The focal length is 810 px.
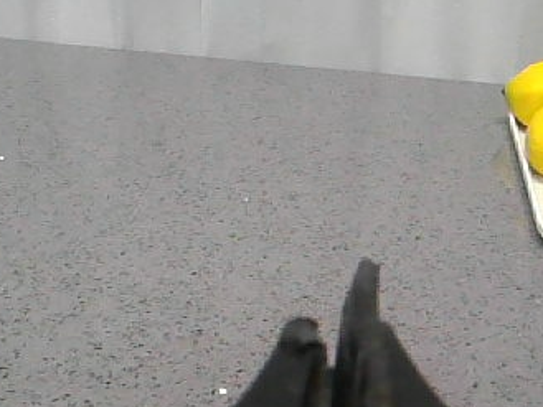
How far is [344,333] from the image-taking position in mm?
122

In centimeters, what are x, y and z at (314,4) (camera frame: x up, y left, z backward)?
(20.1, -4.3, -81.1)

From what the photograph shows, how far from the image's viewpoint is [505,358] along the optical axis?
40.4 cm

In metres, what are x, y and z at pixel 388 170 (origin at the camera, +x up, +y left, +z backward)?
(0.025, -0.089, -0.610)

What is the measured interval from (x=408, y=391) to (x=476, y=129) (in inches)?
24.53

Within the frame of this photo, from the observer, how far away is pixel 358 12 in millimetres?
811

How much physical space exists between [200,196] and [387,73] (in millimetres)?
341

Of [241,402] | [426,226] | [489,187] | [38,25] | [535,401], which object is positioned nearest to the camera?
[241,402]

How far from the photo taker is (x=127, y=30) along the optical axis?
2.840 ft

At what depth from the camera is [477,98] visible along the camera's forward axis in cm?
76.7

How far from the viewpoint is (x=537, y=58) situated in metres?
0.801

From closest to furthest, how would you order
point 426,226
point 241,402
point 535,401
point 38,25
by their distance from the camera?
point 241,402 → point 535,401 → point 426,226 → point 38,25

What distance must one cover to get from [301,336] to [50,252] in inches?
15.94

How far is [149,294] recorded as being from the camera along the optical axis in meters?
0.457

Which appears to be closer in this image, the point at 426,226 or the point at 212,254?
the point at 212,254

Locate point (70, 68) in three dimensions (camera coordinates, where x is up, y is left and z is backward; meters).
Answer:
(0.132, 0.195, -0.815)

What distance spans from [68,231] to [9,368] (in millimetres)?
135

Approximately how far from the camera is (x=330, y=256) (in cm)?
49.4

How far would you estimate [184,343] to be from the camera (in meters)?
0.417

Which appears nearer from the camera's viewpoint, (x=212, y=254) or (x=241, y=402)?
(x=241, y=402)

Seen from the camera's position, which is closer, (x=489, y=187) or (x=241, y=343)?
(x=241, y=343)

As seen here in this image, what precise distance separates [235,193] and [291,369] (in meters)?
0.469

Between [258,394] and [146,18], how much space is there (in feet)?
2.619
